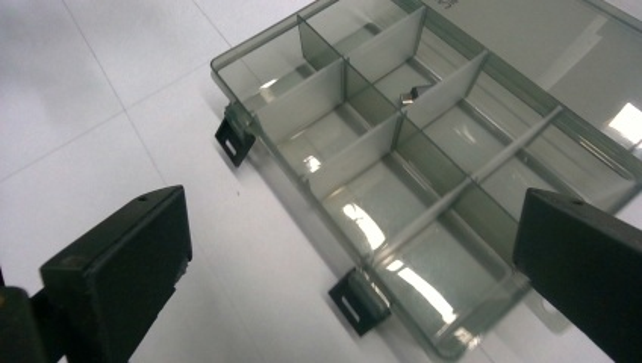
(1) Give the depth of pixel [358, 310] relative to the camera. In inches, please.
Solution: Roughly 6 inches
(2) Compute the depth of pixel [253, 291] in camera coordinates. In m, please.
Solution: Roughly 0.18 meters
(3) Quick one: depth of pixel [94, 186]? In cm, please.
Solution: Roughly 22 centimeters
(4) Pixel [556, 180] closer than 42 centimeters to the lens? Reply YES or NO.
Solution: YES
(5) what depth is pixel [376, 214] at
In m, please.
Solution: Roughly 0.19 meters
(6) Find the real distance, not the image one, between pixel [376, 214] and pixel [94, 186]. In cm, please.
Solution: Roughly 18 centimeters
